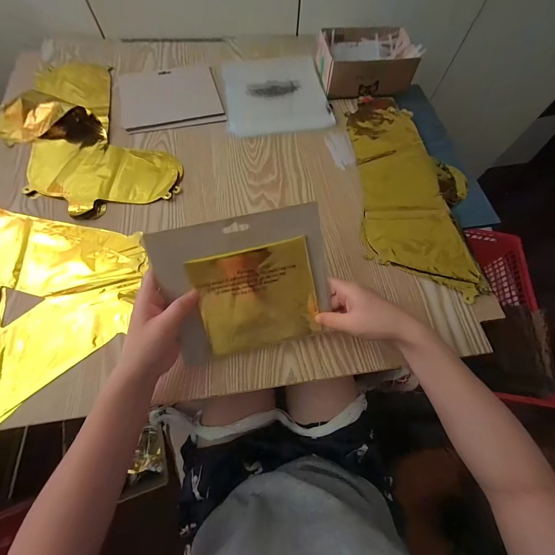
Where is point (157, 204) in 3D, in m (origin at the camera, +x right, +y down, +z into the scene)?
(-0.202, -0.124, 0.450)

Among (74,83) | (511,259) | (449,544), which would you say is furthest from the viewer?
(511,259)

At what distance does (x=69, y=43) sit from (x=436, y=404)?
1013 millimetres

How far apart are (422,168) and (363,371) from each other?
0.397m

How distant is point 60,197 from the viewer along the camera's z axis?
0.444 metres

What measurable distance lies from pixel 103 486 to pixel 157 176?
435 millimetres

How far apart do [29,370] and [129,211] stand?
259 millimetres

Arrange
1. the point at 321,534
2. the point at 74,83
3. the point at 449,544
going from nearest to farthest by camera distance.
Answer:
the point at 321,534
the point at 449,544
the point at 74,83

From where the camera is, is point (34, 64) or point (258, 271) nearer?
point (258, 271)

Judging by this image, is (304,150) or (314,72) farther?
(314,72)

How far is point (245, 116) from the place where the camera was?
54.5 centimetres

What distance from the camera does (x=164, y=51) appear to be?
631 mm

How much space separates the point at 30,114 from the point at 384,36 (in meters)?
0.742

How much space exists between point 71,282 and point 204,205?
0.227 meters

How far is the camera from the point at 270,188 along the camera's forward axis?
47.5 centimetres

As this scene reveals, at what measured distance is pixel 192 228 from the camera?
0.287 m

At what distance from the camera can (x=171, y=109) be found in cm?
55.3

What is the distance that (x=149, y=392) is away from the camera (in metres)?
0.291

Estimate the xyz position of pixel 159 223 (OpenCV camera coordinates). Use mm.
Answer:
(-194, -89, 438)

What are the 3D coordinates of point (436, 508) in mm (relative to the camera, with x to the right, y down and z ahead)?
(319, 463, 534)

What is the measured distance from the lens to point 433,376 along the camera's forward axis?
29.6 cm

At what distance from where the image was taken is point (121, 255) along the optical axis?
409 millimetres

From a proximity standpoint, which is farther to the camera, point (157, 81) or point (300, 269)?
point (157, 81)
